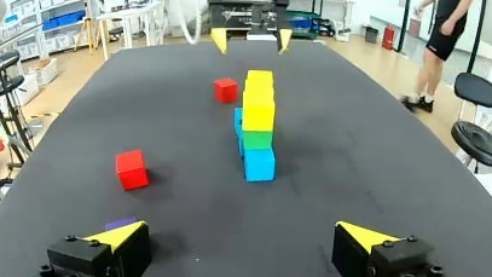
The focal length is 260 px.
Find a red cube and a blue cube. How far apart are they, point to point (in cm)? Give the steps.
Red cube: pixel (131, 169), depth ≈ 24.6 cm
Blue cube: pixel (260, 160), depth ≈ 27.0 cm
Gap across the image ≈ 13.6 cm
Depth gap = 27.0 − 24.6 = 2.4 cm
Straight-line distance = √(gap across the image² + depth gap²) = √(13.6² + 2.4²) = 13.8 cm
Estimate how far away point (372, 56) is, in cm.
345.4
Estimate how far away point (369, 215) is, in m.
0.24
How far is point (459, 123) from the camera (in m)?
0.90
